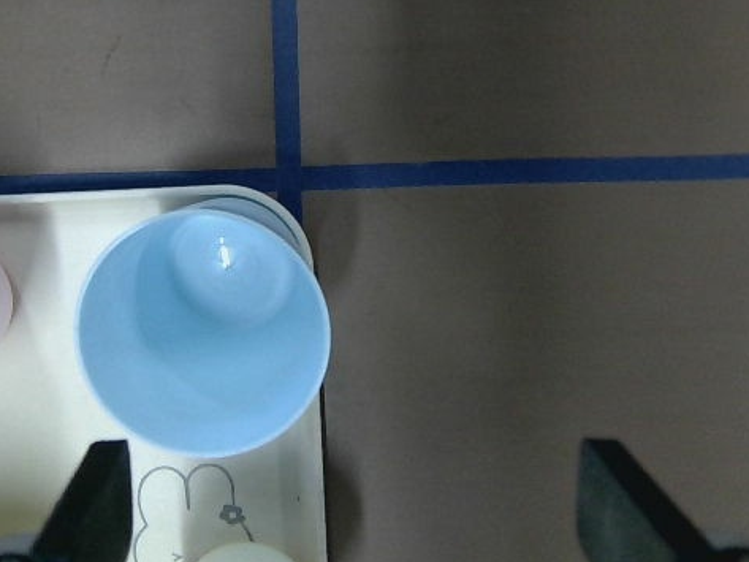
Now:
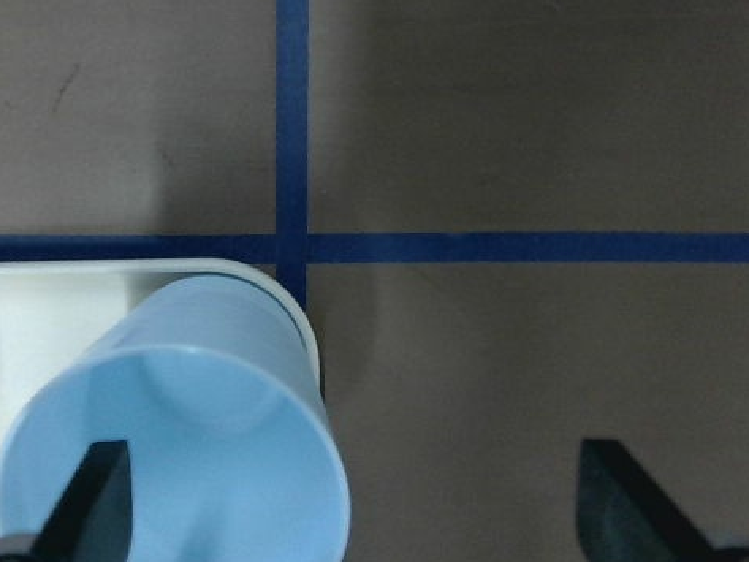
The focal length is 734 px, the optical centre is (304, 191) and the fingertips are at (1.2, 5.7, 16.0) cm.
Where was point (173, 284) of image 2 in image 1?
[198, 205]
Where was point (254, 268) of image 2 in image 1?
[261, 192]
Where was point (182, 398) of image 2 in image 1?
[207, 299]
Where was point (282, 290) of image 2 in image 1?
[283, 209]
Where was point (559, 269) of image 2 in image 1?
[503, 190]
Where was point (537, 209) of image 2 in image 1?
[483, 142]
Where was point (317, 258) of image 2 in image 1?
[309, 186]
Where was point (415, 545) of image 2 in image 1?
[399, 424]
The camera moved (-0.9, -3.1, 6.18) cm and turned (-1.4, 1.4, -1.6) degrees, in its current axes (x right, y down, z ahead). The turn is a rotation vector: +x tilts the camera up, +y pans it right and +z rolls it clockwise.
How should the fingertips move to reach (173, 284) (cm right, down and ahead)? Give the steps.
In image 1: (198, 205)
Lens distortion: small
With the camera's turn undone = (198, 205) rotated by (1.4, -1.4, 1.6) degrees = (180, 184)
Parallax in y = 184 - 284 = -100 px
Pixels from centre = 184 - 191 = -7 px
Depth = (focal length · move down - pixels from centre · move ahead) / parallax = (734 · (-3.1) - (-7) · 6.18) / (-100) = (-2275.4 - (-43.26)) / (-100) = -2232.14 / (-100) = 22.3 cm
Right of the camera = (x - centre x) · depth / focal length = (173 - 304) · 22.3 / 734 = -4.0 cm
Down from the camera = (y - centre y) · depth / focal length = (284 - 191) · 22.3 / 734 = 2.8 cm
Offset = (right, down, depth) - fingertips = (-4.0, 2.8, 22.3) - (1.2, 5.7, 16.0) = (-5.2, -2.9, 6.3) cm
Between the fingers? no
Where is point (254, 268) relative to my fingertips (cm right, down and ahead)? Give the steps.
In image 1: (261, 192)
Lens distortion: small
With the camera's turn undone = (261, 192) rotated by (1.4, -1.4, 1.6) degrees = (243, 173)
Parallax in y = 173 - 268 = -95 px
Pixels from centre = 173 - 191 = -18 px
Depth = (focal length · move down - pixels from centre · move ahead) / parallax = (734 · (-3.1) - (-18) · 6.18) / (-95) = (-2275.4 - (-111.24)) / (-95) = -2164.16 / (-95) = 22.8 cm
Right of the camera = (x - centre x) · depth / focal length = (254 - 304) · 22.8 / 734 = -1.6 cm
Down from the camera = (y - centre y) · depth / focal length = (268 - 191) · 22.8 / 734 = 2.4 cm
Offset = (right, down, depth) - fingertips = (-1.6, 2.4, 22.8) - (1.2, 5.7, 16.0) = (-2.8, -3.3, 6.8) cm
Between the fingers? no
